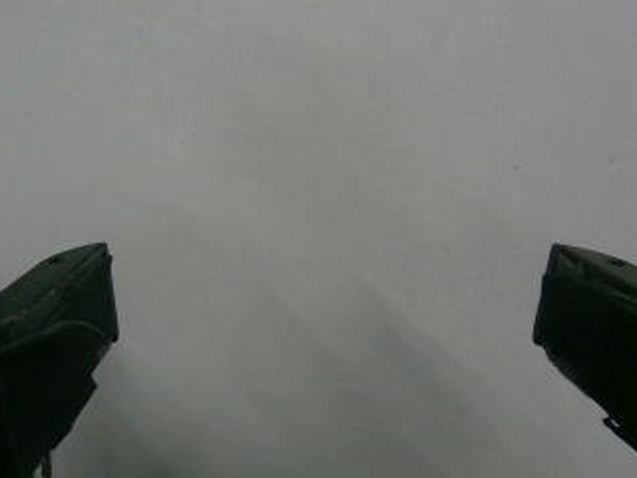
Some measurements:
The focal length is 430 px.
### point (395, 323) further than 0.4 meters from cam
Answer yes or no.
no

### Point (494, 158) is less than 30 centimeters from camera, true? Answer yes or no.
yes

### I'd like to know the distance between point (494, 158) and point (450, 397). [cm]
Around 8.8 centimeters.

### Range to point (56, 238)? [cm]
Point (56, 238) sits about 13.7 centimeters away.

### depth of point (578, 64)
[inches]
7.3 inches, roughly.

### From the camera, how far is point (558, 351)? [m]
Maybe 0.087 meters.

